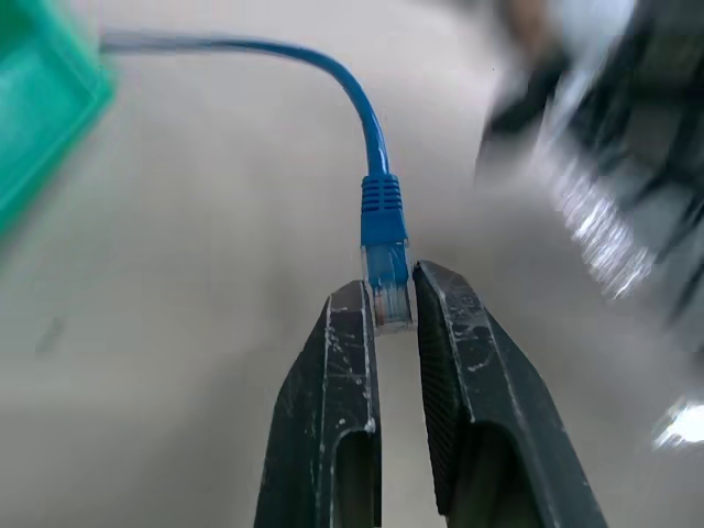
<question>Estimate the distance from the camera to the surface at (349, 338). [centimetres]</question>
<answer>7.0 centimeters, roughly.</answer>
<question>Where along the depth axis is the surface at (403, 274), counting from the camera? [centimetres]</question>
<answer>Maybe 9.8 centimeters.</answer>
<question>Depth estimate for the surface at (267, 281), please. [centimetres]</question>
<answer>16.2 centimeters from the camera.</answer>
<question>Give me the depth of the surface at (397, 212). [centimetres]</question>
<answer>Roughly 10.5 centimeters from the viewpoint.</answer>
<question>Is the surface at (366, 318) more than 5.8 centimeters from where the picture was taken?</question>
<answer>yes</answer>
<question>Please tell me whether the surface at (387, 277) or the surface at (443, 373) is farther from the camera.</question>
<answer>The surface at (387, 277) is the farther one.</answer>
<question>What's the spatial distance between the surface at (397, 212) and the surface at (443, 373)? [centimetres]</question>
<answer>Just about 4.9 centimeters.</answer>
